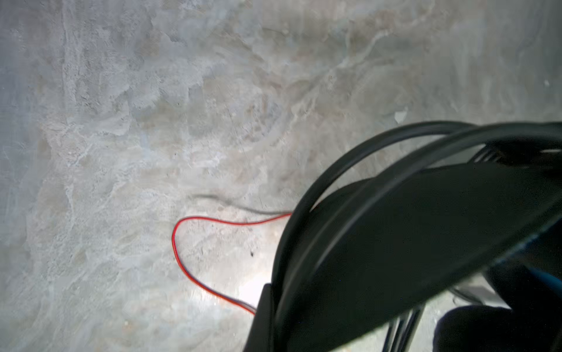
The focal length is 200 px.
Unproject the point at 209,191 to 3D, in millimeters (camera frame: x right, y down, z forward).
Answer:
(-87, 12, 254)

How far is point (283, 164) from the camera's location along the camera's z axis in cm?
26.3

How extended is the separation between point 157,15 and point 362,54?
0.271 meters

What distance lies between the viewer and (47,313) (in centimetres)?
23.6

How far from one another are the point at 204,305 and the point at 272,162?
19.4 centimetres

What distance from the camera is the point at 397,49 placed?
27.7cm

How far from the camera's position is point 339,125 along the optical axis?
0.886ft

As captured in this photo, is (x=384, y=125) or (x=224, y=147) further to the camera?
(x=384, y=125)

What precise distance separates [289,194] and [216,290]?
0.149 m

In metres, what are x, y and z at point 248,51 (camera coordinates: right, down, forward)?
(-0.037, -0.157, 0.257)

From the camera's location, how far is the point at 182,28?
0.814 feet

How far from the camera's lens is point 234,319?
25.9cm

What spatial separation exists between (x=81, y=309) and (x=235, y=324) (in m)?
0.188

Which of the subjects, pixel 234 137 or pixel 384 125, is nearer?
pixel 234 137

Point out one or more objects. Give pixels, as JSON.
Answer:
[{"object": "dark band", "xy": [426, 243]}]

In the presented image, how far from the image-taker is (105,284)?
0.242 metres

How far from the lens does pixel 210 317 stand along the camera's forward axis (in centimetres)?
25.6
